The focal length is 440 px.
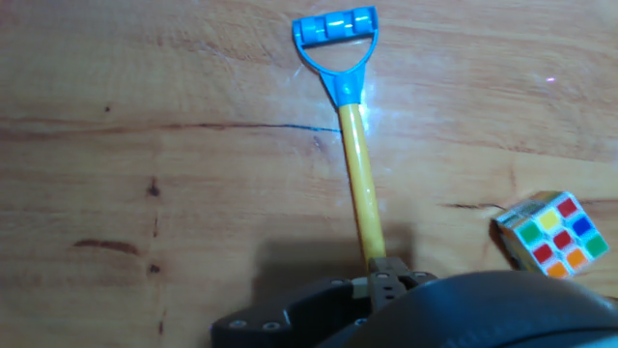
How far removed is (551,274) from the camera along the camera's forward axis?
0.354 m

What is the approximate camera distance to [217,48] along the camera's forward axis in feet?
1.357

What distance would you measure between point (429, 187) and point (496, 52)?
0.461 feet

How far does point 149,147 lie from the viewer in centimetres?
41.4

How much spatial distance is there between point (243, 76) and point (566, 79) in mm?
302

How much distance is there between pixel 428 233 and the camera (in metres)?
0.411

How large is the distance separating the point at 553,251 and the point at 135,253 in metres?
0.367

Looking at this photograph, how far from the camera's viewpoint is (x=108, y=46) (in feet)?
1.357

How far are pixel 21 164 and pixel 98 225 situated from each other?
0.093 m

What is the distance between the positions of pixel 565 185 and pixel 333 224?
21.9 centimetres

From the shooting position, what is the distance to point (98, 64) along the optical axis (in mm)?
414

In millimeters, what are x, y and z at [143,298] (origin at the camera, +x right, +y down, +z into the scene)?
(-162, 115, 414)

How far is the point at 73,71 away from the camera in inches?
16.30

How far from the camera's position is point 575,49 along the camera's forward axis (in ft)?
1.346

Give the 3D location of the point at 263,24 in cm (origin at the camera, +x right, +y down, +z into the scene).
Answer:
(-4.9, -14.3, 41.3)

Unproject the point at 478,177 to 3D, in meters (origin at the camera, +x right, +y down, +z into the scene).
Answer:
(0.153, 0.001, 0.411)

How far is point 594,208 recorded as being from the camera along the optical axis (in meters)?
0.409

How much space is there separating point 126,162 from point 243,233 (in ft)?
0.426
